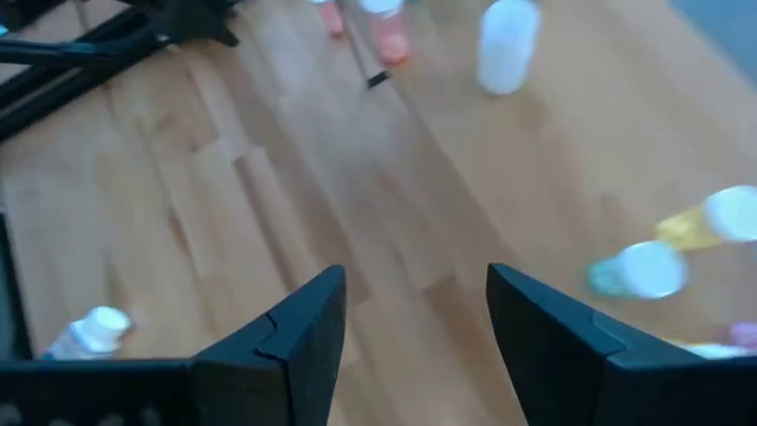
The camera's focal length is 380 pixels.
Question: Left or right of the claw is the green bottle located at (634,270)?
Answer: Right!

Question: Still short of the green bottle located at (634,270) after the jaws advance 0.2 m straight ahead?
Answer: nope

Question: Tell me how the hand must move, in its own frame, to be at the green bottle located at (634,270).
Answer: Right: 0.110 m / down: 0.035 m / forward: 0.067 m

